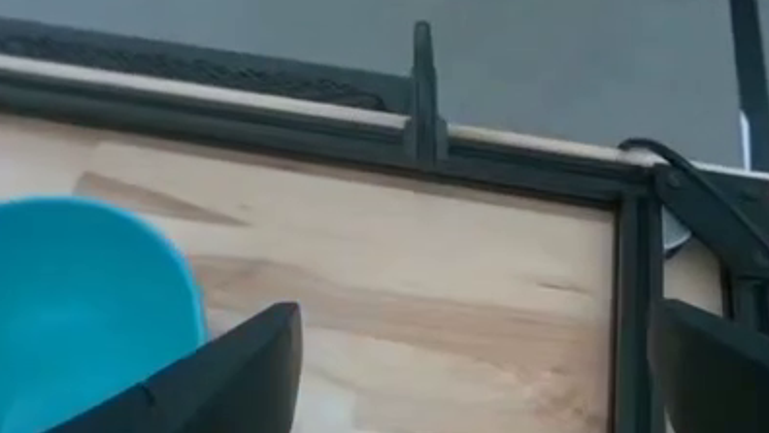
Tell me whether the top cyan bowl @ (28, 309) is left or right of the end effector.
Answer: left
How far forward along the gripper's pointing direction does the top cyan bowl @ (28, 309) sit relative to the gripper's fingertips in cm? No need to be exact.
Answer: about 15 centimeters
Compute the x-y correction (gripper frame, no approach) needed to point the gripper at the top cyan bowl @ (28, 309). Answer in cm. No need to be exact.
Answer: left by 18 centimeters, down by 8 centimeters
